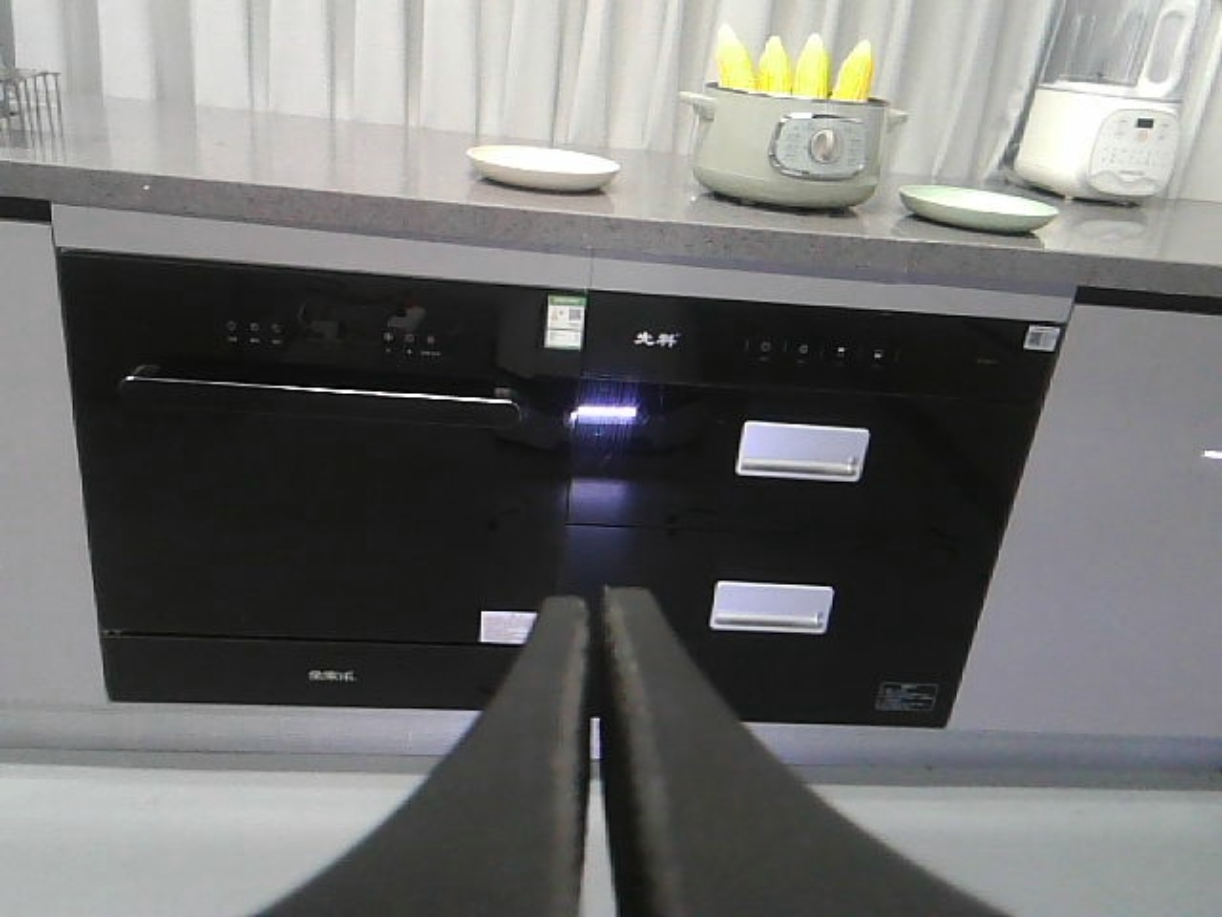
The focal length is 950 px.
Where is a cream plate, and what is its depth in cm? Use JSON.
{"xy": [516, 170], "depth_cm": 112.8}
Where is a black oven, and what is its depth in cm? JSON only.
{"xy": [350, 472], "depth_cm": 116.2}
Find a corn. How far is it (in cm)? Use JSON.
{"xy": [812, 71], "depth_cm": 127.8}
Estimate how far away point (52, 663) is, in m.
1.24
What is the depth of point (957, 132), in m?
1.72
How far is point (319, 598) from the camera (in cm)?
123.1
